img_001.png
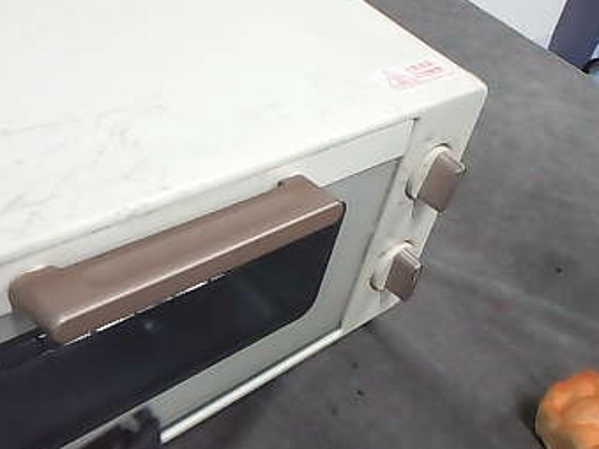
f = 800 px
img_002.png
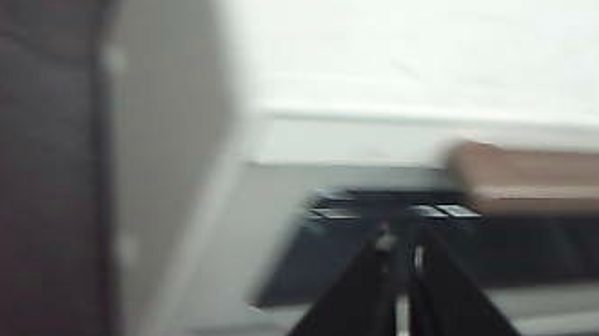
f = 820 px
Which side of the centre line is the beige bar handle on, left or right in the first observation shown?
left
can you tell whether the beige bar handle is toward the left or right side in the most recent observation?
right
